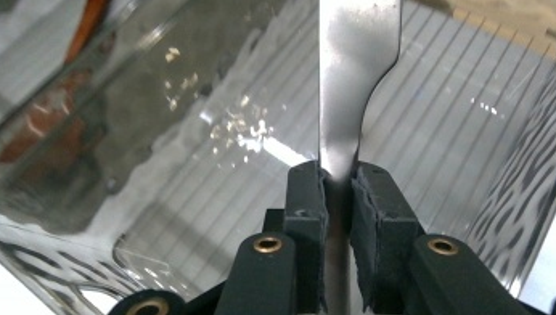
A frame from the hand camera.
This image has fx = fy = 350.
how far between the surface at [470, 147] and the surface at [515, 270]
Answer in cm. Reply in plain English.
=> ~10 cm
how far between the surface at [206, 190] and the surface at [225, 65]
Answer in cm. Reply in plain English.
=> ~7 cm
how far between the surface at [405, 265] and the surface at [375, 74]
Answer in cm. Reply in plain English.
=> ~4 cm
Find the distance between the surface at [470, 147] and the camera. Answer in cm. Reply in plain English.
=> About 18 cm.
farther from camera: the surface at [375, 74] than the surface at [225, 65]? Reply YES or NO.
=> NO
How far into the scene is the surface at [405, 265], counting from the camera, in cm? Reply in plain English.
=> About 7 cm.
